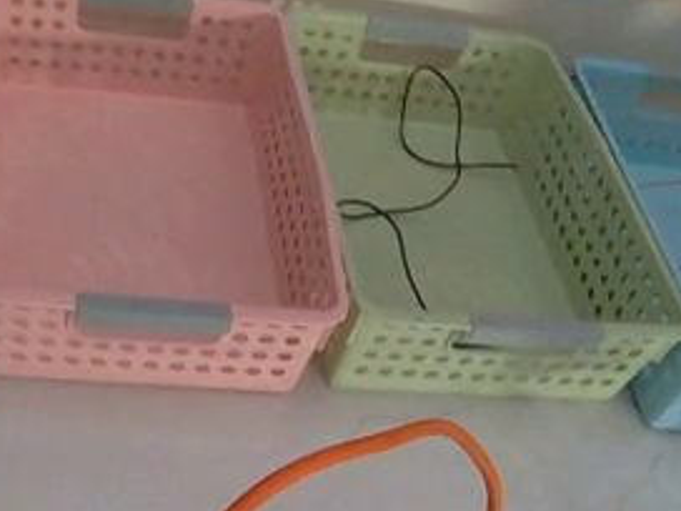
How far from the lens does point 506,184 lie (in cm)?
78.6

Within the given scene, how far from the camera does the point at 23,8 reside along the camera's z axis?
665 mm

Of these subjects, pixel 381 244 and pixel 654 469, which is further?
pixel 381 244

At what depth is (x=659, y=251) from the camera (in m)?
0.65

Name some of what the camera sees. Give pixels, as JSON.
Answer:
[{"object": "orange wire", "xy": [381, 447]}]

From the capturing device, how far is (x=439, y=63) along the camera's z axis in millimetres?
778

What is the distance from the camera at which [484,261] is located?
71.6 cm

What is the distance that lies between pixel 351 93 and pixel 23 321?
37.0 cm

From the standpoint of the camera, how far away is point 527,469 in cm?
60.0

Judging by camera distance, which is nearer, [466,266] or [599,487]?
[599,487]

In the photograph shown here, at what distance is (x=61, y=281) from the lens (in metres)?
0.58

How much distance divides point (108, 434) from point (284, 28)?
1.038ft

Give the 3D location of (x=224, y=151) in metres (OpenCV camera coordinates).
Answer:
(-0.084, -0.074, 0.711)

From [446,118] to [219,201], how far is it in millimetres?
227

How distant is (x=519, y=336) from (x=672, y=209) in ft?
1.02

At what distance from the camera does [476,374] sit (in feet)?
1.98

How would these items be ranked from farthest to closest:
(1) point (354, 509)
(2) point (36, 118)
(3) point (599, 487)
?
1. (2) point (36, 118)
2. (3) point (599, 487)
3. (1) point (354, 509)

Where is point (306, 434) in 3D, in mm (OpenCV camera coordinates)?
(-20, 103, 567)
